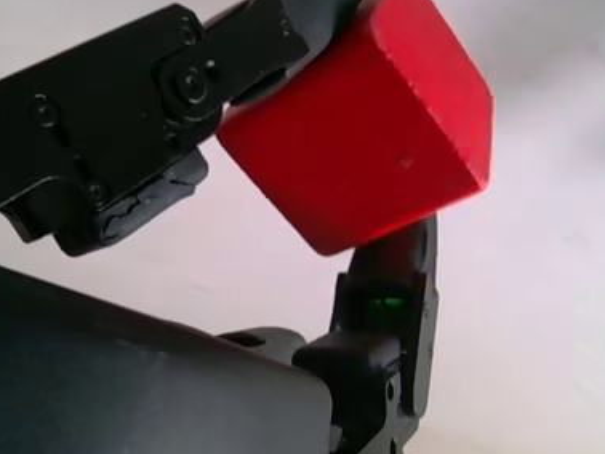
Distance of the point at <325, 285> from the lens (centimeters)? around 42.1 cm
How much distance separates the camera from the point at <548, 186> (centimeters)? around 29.9 cm
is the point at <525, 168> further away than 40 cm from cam no
